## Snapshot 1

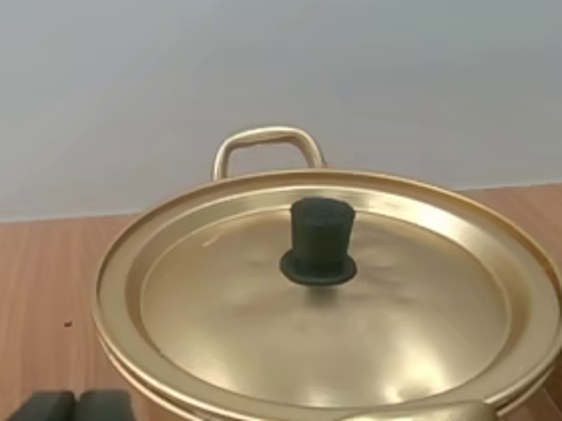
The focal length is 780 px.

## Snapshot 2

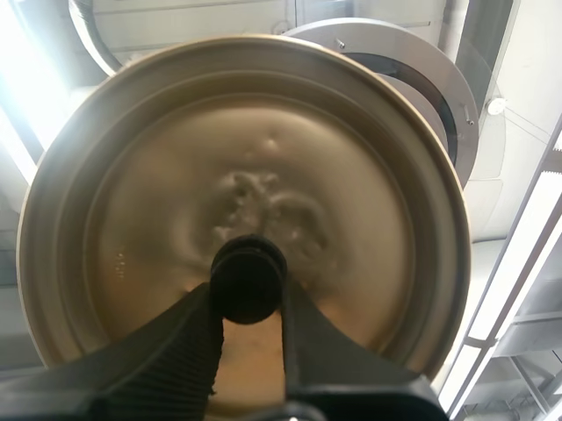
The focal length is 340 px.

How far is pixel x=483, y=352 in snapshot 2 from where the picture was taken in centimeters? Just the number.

184.8

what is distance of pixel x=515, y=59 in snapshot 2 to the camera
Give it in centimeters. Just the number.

140.9

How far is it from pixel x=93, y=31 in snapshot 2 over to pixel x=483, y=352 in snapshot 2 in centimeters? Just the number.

241.5

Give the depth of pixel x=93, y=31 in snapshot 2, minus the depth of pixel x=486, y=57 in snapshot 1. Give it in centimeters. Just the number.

83.4

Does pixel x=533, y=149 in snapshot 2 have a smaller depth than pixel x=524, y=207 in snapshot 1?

no

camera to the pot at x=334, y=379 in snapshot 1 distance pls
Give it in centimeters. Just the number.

25.1

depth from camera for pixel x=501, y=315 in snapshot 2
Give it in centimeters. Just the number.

164.0

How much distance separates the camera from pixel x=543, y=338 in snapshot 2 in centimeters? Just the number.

216.0

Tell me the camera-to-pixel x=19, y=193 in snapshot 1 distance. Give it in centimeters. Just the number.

47.9

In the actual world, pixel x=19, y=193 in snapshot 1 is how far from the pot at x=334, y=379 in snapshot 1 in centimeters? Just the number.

29.9

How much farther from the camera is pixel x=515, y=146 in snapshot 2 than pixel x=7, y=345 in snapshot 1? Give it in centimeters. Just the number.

128.1

